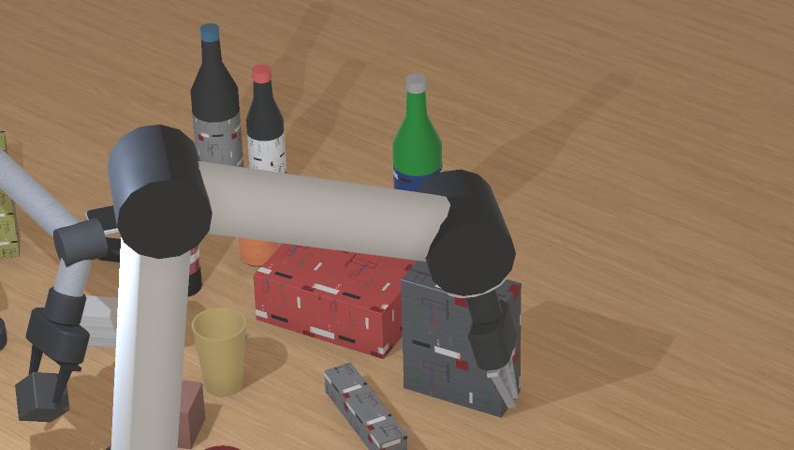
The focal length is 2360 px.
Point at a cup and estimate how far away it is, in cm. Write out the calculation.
Pixel: (220, 349)
Endpoints: (219, 307), (219, 396)
Size in the image = 396 - 307 = 89 px
Actual size ≈ 12.8 cm
Distance = focal length × actual size / size in the image = 2360 × 12.8 / 89 = 339.4 cm
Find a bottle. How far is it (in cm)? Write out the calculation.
Pixel: (215, 105)
Endpoints: (191, 97), (238, 94)
Size in the image = √((238 - 191)² + (97 - 94)²) = 47 px
Actual size ≈ 7.4 cm
Distance = focal length × actual size / size in the image = 2360 × 7.4 / 47 = 371.6 cm
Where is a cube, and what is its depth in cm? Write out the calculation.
Pixel: (39, 397)
Endpoints: (17, 400), (67, 394)
Size in the image = √((67 - 17)² + (400 - 394)²) = 50 px
Actual size ≈ 6.9 cm
Distance = focal length × actual size / size in the image = 2360 × 6.9 / 50 = 325.7 cm
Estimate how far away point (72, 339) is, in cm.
316.5
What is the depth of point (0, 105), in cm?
408.5
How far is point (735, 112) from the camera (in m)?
4.02
